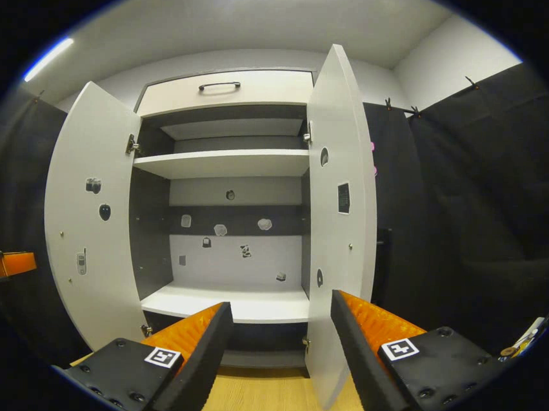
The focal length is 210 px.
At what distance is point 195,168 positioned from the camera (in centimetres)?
37.1

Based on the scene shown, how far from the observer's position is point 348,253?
0.16m

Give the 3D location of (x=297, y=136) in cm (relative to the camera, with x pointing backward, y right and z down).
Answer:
(-47.8, 5.5, -19.1)

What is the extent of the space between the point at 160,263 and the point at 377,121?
0.80 m

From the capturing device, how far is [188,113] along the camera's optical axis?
0.31m

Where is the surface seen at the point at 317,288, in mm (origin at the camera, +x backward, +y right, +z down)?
(-256, 59, 128)

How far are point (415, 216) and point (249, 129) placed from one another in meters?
0.57

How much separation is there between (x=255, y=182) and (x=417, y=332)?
45.5cm

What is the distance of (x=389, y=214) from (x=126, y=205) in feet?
2.15

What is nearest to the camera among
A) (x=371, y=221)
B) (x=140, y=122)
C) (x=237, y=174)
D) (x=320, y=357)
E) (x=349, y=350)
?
(x=349, y=350)

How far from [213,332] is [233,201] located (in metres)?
0.41

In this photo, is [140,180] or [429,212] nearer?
[140,180]

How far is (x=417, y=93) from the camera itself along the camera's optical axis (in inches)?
31.16

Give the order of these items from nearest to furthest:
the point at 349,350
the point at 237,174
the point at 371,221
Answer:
the point at 349,350, the point at 371,221, the point at 237,174

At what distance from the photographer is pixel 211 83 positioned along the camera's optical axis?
0.975 feet

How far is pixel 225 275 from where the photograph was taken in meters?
0.46

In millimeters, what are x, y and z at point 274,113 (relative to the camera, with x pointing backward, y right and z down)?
(-342, 0, -190)

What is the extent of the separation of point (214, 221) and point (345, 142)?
0.38 metres

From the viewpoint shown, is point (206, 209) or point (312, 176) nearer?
point (312, 176)

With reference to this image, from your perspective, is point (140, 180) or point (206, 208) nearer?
point (140, 180)

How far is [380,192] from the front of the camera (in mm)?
555

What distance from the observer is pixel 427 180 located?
555 mm

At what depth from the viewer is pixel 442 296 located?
0.45m
